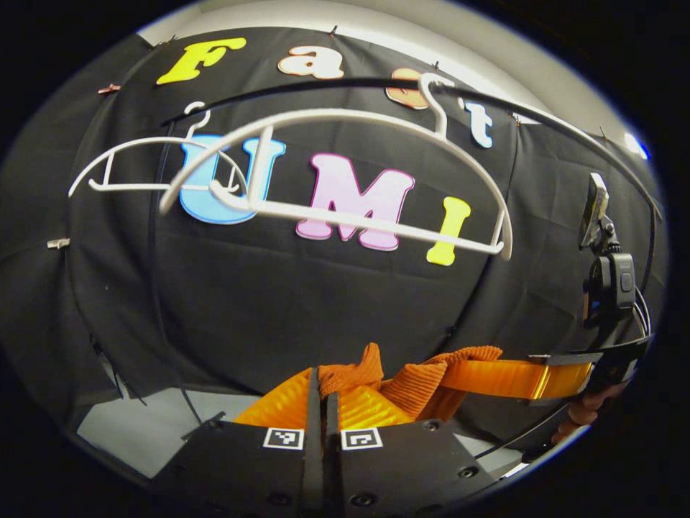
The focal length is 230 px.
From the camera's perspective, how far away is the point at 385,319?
2.873 feet

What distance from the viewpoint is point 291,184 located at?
65.2 cm

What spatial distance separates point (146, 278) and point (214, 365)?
1.603 ft

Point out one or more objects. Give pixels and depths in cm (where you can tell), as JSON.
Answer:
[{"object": "thin dark upright pole", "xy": [155, 237]}, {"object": "black cloth", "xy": [295, 302], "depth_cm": 74.3}, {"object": "bare white hanger", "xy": [353, 176]}, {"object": "dark curved rail", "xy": [310, 85]}]

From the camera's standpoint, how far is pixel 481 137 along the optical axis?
0.74 metres

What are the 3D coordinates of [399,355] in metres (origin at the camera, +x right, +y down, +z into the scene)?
(0.269, 0.511, 0.982)

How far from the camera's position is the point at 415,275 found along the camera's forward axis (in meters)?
0.85

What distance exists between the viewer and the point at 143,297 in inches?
23.71

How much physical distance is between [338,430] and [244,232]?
0.67m

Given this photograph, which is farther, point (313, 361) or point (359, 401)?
point (313, 361)

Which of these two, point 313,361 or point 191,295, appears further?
point 313,361

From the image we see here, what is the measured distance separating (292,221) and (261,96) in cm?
45.9

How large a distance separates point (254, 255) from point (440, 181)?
0.72 metres

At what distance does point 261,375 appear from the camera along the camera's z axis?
803mm

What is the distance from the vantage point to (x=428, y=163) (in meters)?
0.73

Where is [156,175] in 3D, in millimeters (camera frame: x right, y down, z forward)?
(-387, -205, 328)

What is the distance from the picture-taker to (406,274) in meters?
0.84
